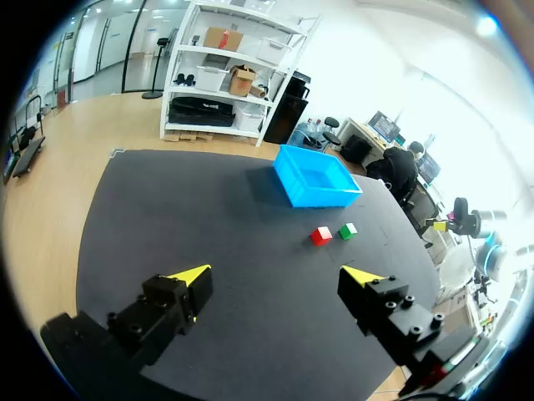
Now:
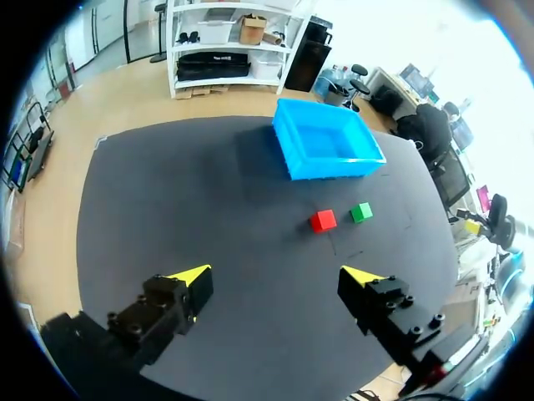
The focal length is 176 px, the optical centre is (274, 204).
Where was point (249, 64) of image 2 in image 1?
[233, 115]
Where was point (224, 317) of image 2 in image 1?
[251, 316]
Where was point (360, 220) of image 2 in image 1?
[348, 237]
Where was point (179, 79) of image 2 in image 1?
[170, 121]
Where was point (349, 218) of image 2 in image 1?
[338, 236]
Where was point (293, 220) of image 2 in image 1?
[297, 236]
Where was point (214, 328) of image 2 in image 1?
[241, 328]
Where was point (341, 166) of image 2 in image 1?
[332, 195]
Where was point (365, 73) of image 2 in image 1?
[337, 125]
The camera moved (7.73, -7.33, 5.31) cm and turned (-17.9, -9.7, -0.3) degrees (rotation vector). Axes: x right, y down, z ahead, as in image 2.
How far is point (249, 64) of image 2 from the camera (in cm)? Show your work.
Match in image 1: (233, 115)
Lens distortion: too large to triangulate
Estimated depth ≈ 132.6 cm
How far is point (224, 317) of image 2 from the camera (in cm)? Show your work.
Match in image 1: (251, 316)
Lens distortion: too large to triangulate
Estimated depth ≈ 20.7 cm
